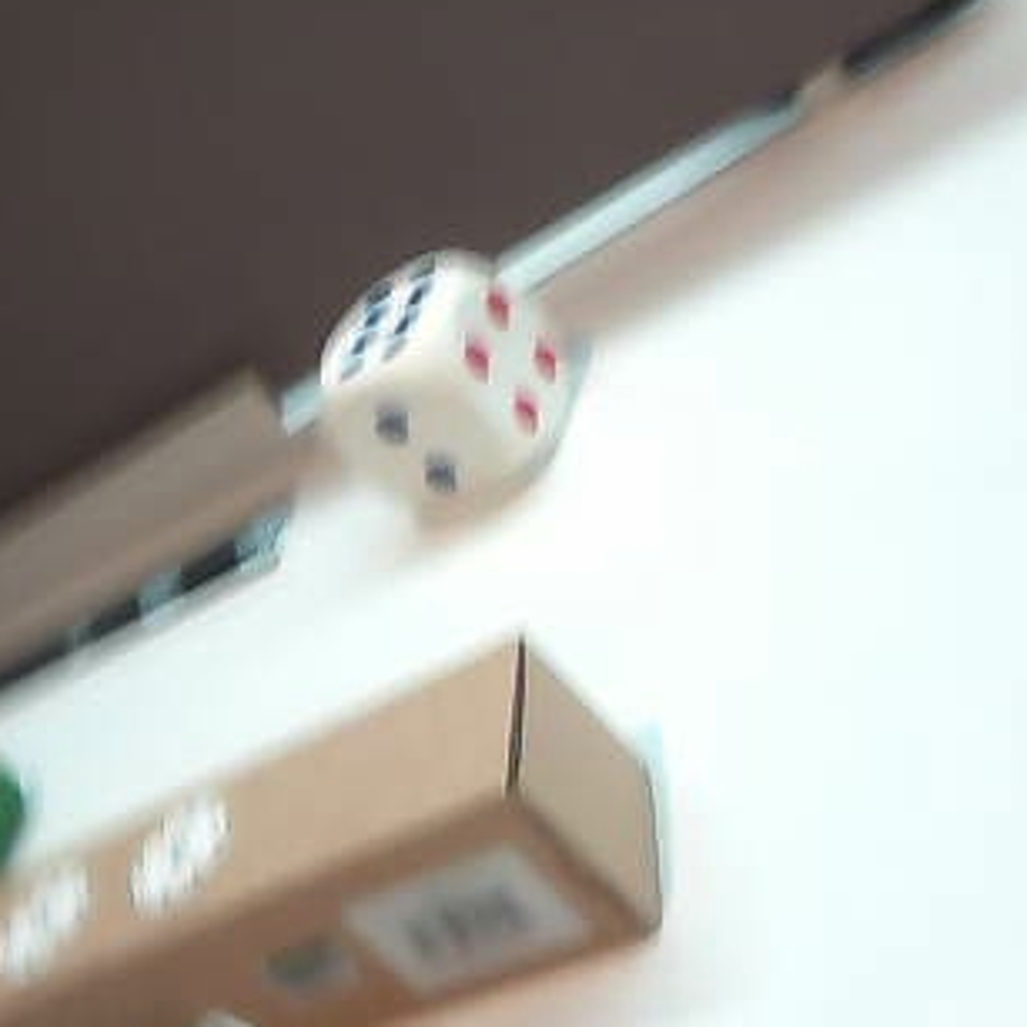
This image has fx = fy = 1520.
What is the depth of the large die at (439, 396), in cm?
66.7
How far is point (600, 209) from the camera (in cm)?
80.7
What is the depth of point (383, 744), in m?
0.448
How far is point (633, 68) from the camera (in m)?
0.717
